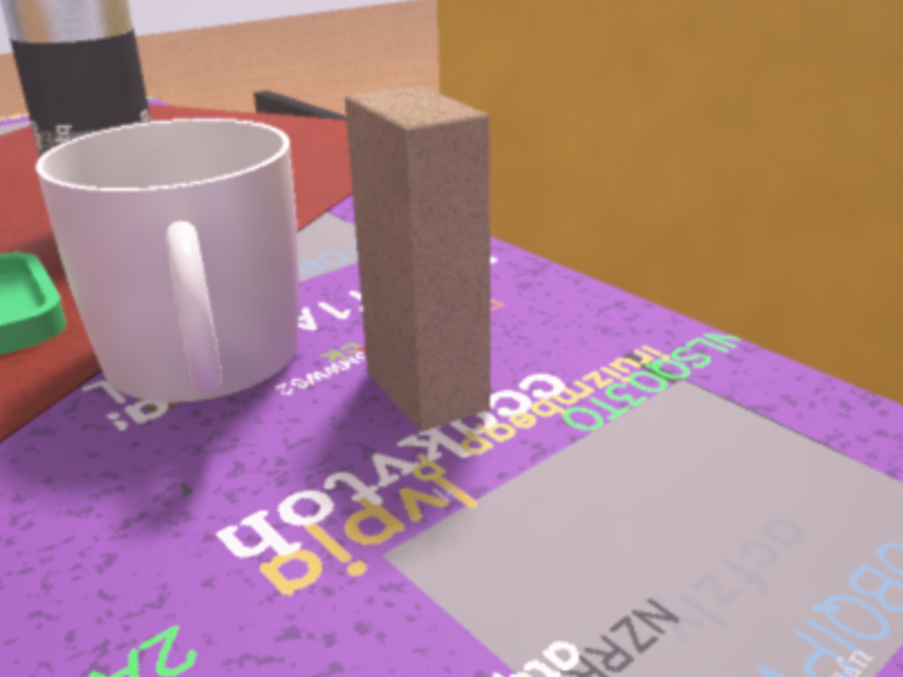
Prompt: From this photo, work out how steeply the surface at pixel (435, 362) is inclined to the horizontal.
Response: 90°

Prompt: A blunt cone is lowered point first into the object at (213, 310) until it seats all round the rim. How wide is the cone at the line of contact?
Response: 8.7 centimeters

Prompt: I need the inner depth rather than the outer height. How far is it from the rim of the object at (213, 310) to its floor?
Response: 8.2 centimeters

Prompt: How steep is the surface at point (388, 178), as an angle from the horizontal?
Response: 90°

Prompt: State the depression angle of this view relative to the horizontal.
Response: 29°

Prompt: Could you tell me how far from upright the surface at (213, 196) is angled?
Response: 0°

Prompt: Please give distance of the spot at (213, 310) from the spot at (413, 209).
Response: 9.1 centimeters

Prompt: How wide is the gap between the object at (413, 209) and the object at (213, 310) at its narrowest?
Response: 2.8 centimeters

